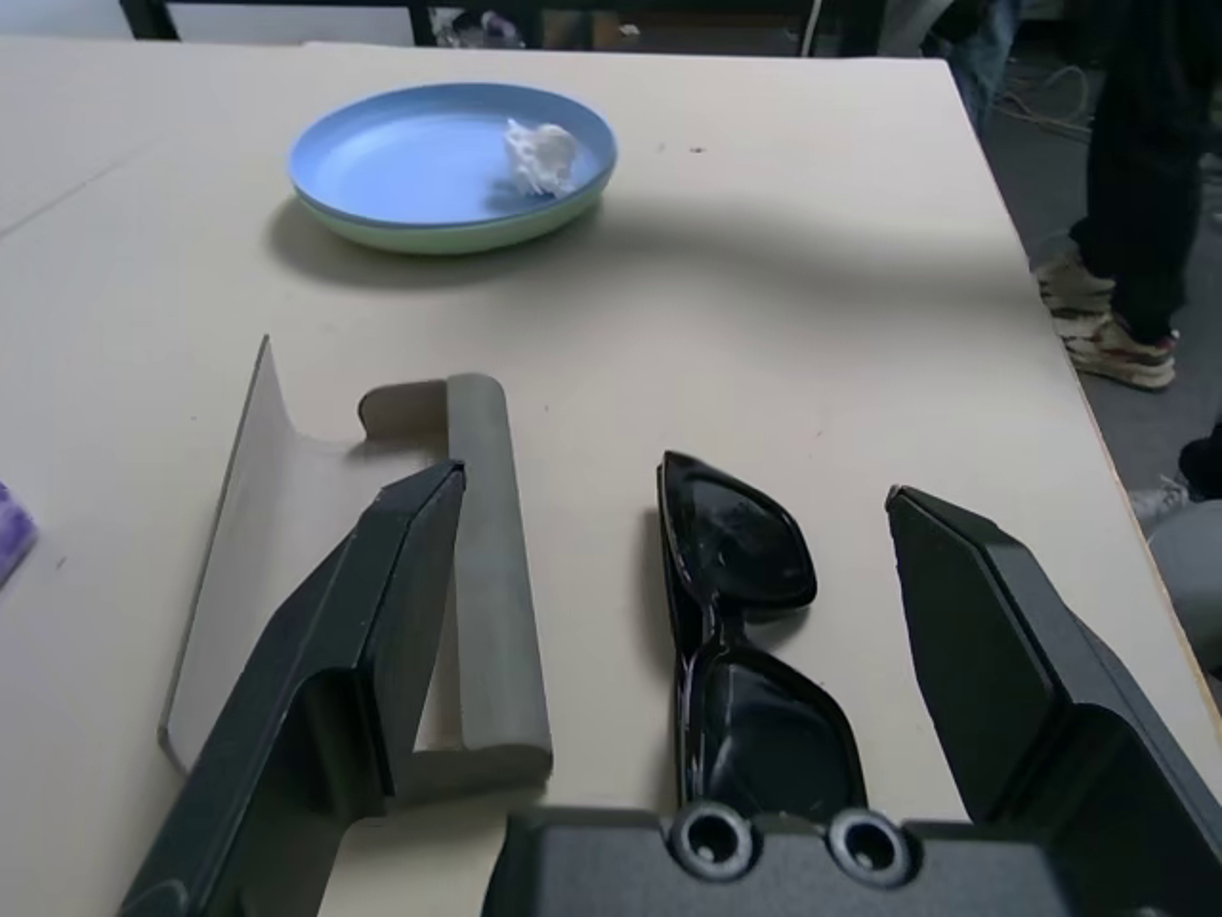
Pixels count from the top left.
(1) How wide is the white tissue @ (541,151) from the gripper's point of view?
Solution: 0.038 m
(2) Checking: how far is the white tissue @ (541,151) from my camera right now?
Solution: Approximately 0.458 m.
